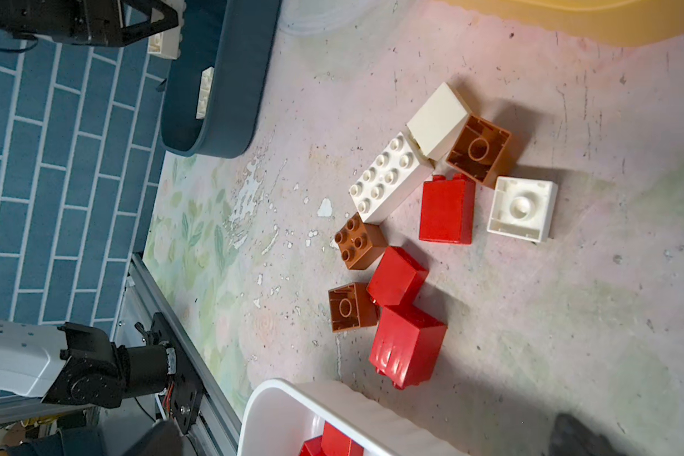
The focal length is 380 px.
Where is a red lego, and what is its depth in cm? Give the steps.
Position in the image: (447, 205)
Opposite edges: (421, 206), (473, 209)
Size in pixels = sqrt((473 - 421)^2 + (209 - 206)^2) = 52 px
Real size: about 3.4 cm
Depth = focal length * real size / size in pixels = 380 * 3.4 / 52 = 24.8 cm
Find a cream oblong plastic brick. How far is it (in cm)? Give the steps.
Position in the image: (400, 168)
Opposite edges: (357, 211), (419, 149)
Size in pixels = sqrt((419 - 357)^2 + (211 - 149)^2) = 88 px
Real size: about 6.5 cm
Depth = focal length * real size / size in pixels = 380 * 6.5 / 88 = 28.1 cm
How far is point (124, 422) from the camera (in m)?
0.676
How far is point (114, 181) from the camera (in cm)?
70.4
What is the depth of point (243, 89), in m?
0.437
